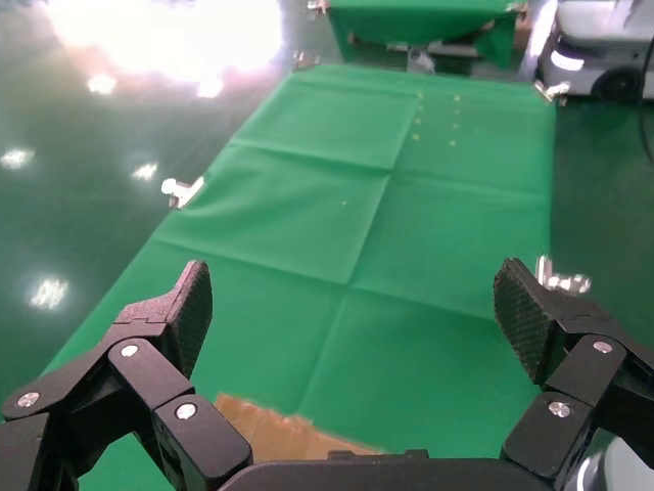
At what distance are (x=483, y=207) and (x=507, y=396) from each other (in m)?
0.311

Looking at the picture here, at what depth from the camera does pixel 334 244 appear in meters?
0.667

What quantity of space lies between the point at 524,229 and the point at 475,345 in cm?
22.3

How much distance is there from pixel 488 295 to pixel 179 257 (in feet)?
1.456

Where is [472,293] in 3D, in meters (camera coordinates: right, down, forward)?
(0.200, 0.065, 0.611)

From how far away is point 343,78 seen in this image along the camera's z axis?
3.222 feet

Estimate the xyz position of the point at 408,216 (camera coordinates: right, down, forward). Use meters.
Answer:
(0.128, -0.046, 0.706)

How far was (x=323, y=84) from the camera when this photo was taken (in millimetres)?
963

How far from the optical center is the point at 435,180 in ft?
2.491

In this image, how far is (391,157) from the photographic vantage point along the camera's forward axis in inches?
31.55

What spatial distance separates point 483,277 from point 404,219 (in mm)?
152

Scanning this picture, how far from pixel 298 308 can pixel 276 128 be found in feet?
1.343

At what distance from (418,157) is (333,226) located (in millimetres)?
228

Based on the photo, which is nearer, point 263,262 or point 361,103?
point 263,262

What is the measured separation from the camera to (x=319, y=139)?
835 millimetres

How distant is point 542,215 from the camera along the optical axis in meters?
0.697

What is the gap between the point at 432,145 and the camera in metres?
0.820

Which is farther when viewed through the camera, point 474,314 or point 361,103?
point 361,103

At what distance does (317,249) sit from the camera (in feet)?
2.175

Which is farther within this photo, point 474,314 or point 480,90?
point 480,90

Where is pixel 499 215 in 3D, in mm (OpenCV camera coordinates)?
(271, -47, 702)
